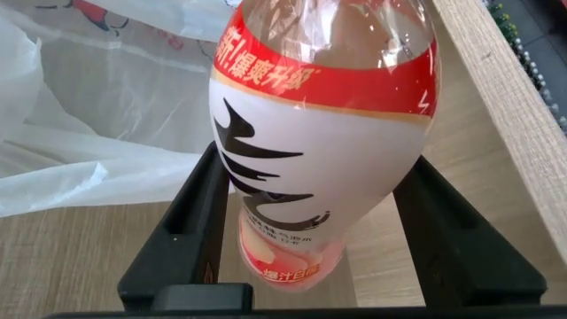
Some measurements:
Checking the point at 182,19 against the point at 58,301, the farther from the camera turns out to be the point at 182,19.
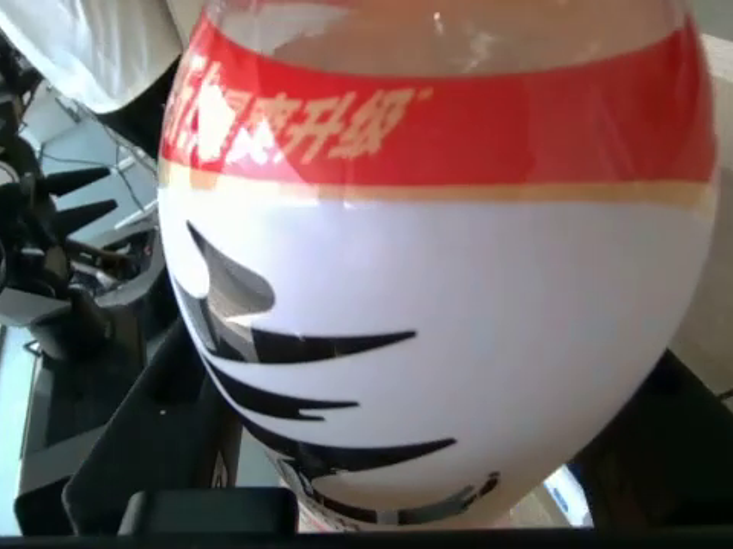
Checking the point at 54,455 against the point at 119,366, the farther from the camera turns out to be the point at 119,366.
